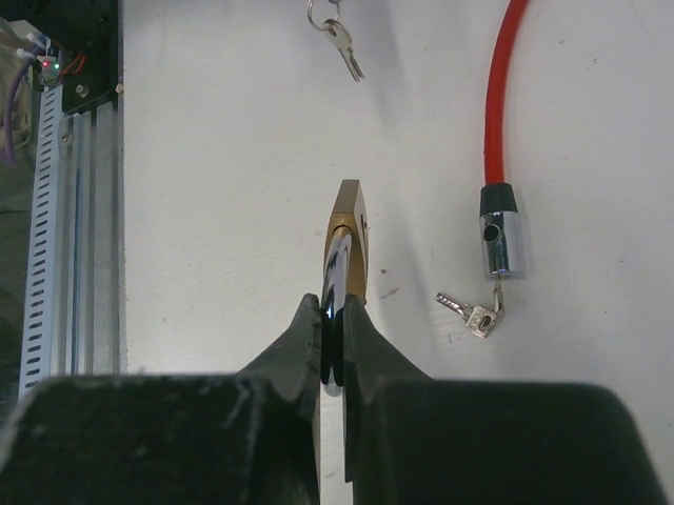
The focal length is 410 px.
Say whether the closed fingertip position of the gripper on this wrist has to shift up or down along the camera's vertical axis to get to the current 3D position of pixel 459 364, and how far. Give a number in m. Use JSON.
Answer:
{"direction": "down", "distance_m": 0.052}

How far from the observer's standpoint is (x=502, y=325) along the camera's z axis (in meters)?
0.259

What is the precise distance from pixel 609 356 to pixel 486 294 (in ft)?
0.251

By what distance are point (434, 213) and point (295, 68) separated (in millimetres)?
189

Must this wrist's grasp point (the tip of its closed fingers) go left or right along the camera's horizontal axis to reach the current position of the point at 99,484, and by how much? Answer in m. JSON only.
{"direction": "left", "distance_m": 0.016}

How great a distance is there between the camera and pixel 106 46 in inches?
17.79

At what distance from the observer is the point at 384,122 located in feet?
1.060

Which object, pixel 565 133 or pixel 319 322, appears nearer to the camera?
pixel 319 322

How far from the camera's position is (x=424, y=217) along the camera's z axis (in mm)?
293

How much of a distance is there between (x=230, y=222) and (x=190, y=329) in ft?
0.309

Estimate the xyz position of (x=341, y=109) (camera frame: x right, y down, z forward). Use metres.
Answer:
(0.003, -0.120, 0.339)

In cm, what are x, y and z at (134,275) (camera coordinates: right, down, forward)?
(-18.4, 1.8, 36.6)

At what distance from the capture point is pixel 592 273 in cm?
25.0

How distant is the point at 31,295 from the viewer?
0.406 m

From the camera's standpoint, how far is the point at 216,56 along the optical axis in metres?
0.401

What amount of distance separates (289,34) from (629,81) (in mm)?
278

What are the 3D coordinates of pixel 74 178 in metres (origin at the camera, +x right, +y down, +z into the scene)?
(-0.278, -0.081, 0.427)

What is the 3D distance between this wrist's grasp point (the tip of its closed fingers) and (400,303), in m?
0.142

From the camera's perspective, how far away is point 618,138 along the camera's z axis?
26.5 cm

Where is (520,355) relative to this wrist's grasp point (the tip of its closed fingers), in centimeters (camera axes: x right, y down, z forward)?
(11.4, 4.4, 10.2)

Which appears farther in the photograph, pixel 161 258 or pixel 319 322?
pixel 161 258

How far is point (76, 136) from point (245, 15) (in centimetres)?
22.6

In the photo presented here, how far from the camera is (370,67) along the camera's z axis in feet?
1.115

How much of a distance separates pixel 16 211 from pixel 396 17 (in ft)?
2.414

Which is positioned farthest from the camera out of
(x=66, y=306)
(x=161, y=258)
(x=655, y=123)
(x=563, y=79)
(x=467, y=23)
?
(x=66, y=306)

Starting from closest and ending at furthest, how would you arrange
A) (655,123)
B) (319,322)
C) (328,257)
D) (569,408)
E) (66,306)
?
(569,408) < (319,322) < (328,257) < (655,123) < (66,306)

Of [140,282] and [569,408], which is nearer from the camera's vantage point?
[569,408]
